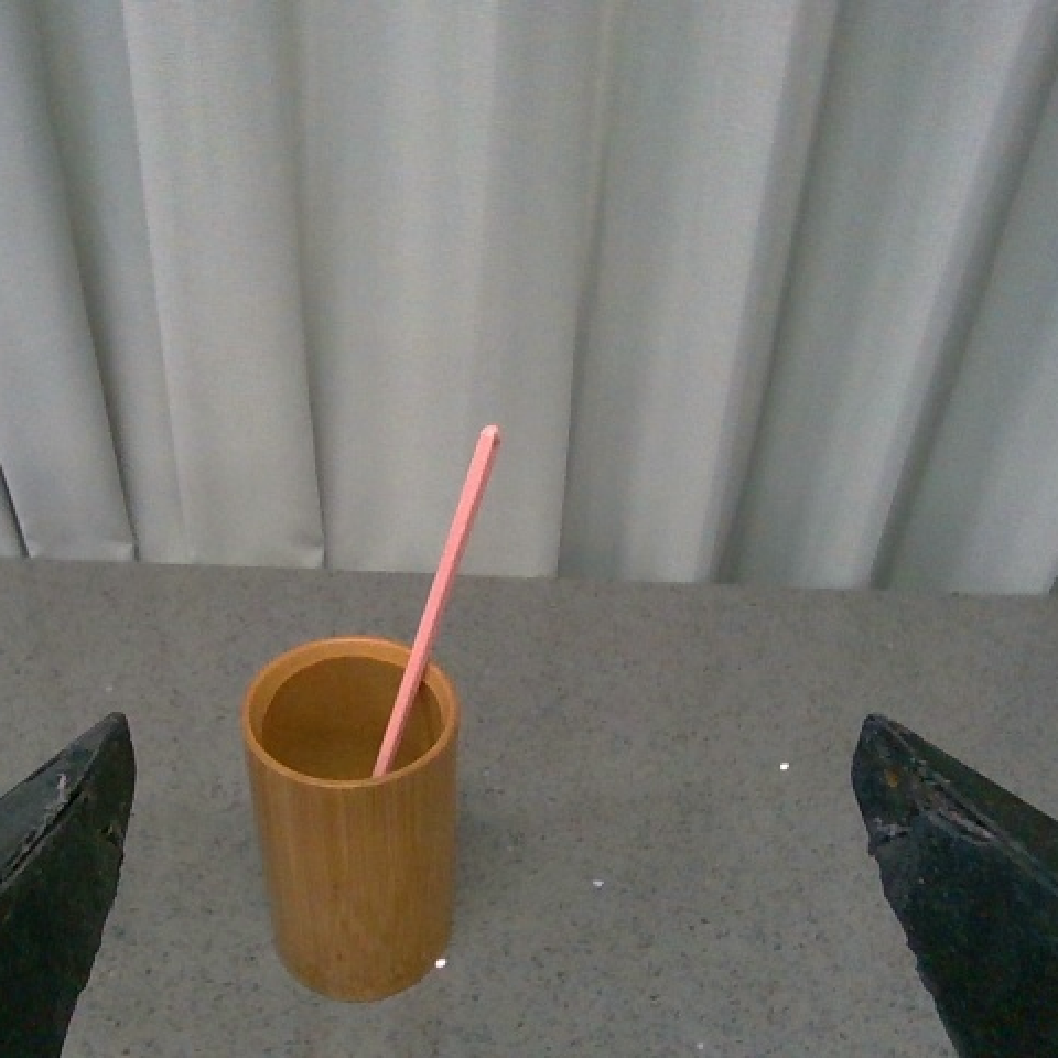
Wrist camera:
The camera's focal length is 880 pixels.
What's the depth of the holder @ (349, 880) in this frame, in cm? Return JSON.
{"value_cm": 32.0}
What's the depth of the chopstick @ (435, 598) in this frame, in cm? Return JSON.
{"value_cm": 33.8}
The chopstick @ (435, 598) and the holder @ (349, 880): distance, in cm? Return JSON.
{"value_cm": 10.8}
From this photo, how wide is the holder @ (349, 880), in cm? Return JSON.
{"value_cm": 7.4}
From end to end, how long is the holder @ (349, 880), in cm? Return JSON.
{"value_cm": 14.6}
